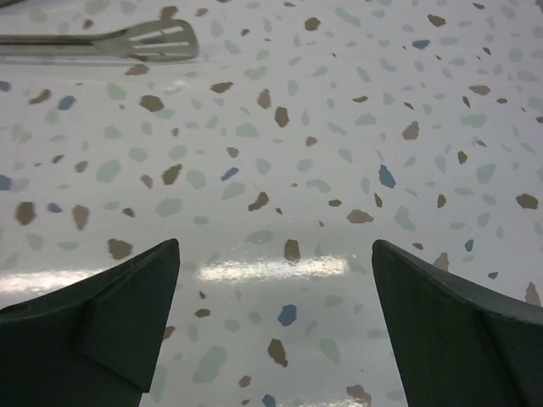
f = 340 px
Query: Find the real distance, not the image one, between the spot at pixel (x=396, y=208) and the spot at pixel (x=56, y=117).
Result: 29.1cm
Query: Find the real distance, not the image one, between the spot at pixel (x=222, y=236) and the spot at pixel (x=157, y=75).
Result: 16.1cm
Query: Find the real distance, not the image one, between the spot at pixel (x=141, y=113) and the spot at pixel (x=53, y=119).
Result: 7.1cm
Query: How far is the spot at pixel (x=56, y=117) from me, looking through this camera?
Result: 27.5cm
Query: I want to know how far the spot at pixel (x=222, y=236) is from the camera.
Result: 25.3cm
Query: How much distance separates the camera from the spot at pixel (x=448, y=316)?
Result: 8.5cm
